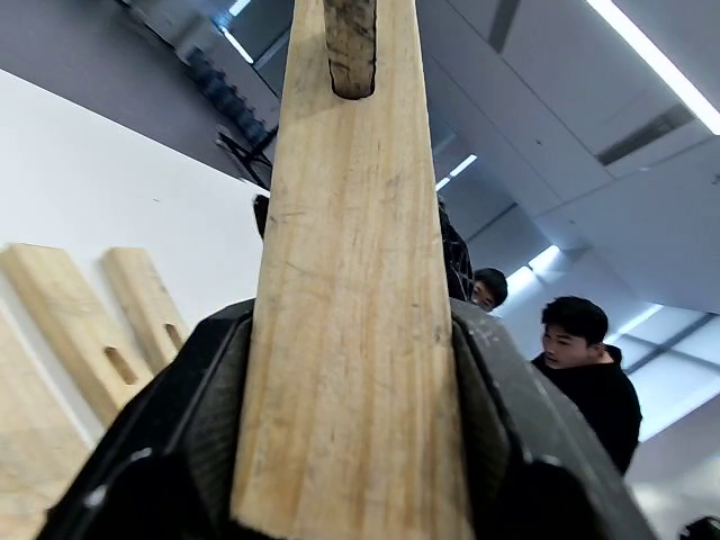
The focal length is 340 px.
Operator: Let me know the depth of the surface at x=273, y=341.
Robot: I'd say 7.3 cm.
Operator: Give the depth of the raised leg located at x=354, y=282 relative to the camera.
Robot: That's 7.8 cm.
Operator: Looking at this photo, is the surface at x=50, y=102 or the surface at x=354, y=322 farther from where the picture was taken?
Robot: It's the surface at x=50, y=102.
